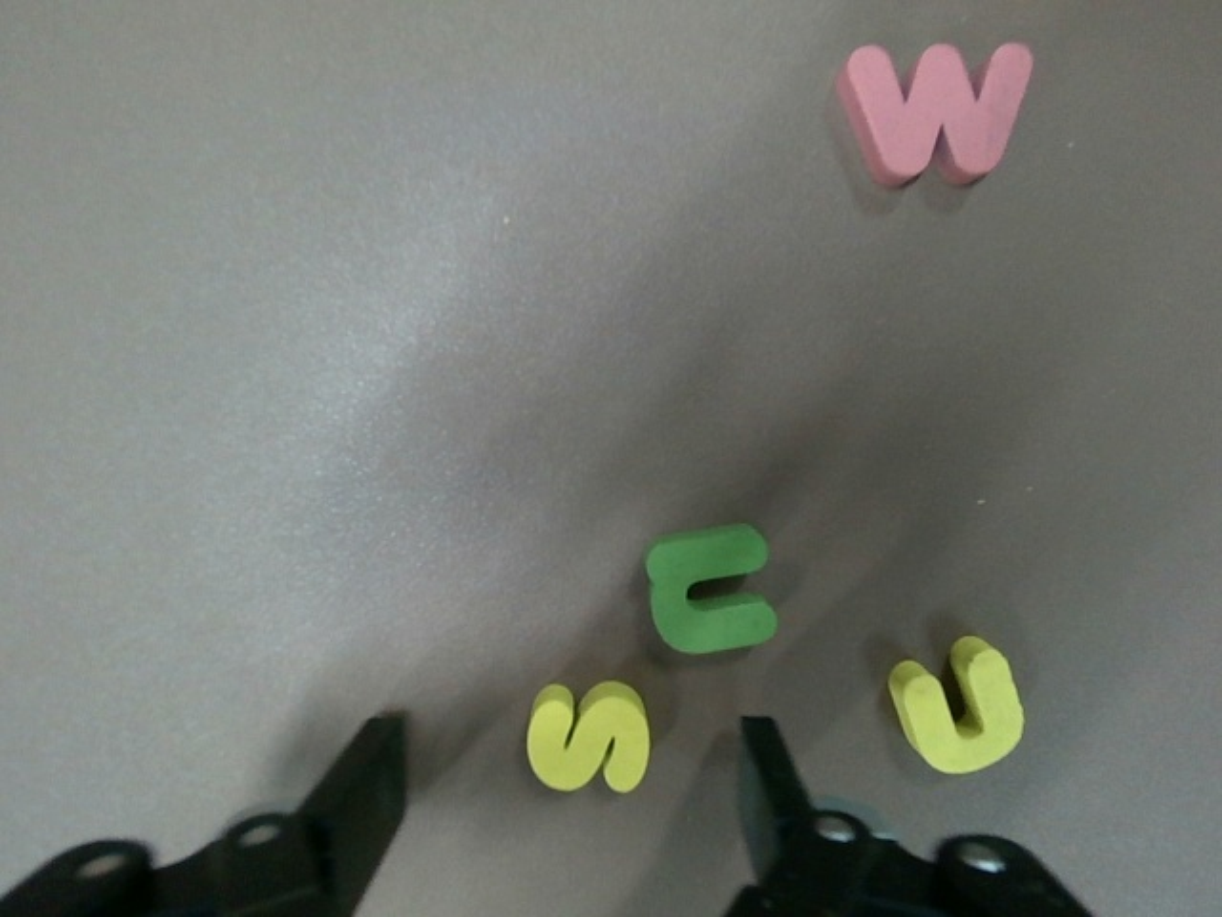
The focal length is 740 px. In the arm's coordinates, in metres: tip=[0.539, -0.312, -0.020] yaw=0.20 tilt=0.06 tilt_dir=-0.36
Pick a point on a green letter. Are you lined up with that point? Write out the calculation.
Green letter: at (676, 598)
Going straight down, the gripper lands at: (570, 746)
Error right in the picture ≈ 0.022 m
Error up in the picture ≈ 0.038 m
Picture right, in the arm's axes = (cos(yaw), sin(yaw)) = (cos(0.20), sin(0.20)) = (0.980, 0.199)
Picture up, in the arm's axes = (-sin(yaw), cos(yaw)) = (-0.199, 0.980)
Move = error right × picture right + error up × picture up = 0.022 × (0.980, 0.199) + 0.038 × (-0.199, 0.980) = (0.014, 0.042) m
Goal = tip + move = (0.539, -0.312) + (0.014, 0.042) = (0.553, -0.270) m
Length of the move = √(0.014² + 0.042²) = 0.044 m
Lined up (within 0.02 m)? 0.044 ≥ 0.02, so no
